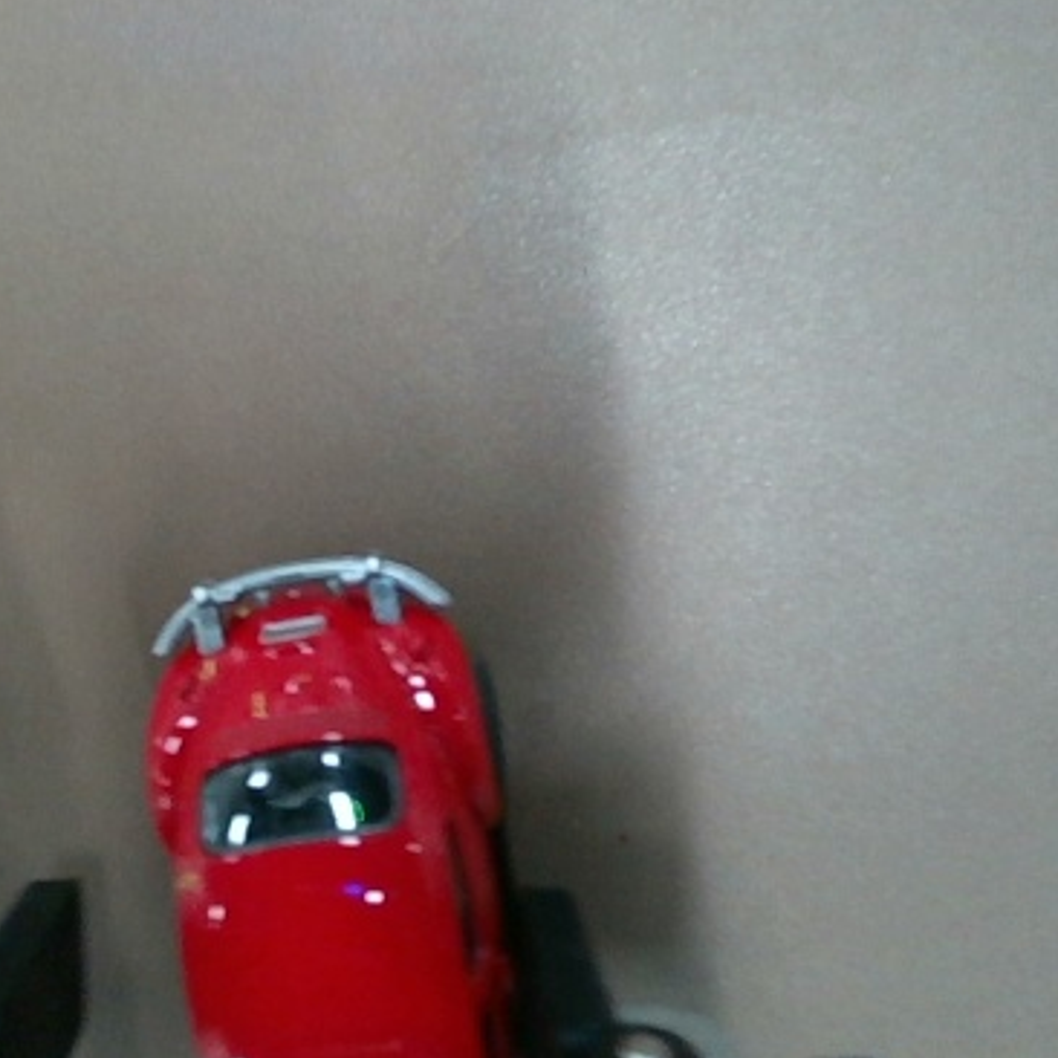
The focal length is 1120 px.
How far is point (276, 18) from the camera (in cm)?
14.4
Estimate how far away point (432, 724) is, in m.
0.129
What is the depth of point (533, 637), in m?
0.152
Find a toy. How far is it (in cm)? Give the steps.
Pixel: (328, 805)
Opposite edges: (178, 910), (498, 881)
Span in the image = sqrt((498 - 178)**2 + (910 - 881)**2) = 321 px
Actual span ~ 3.7 cm
Distance = focal length * actual span / span in the image = 1120 * 3.7 / 321 = 12.9 cm
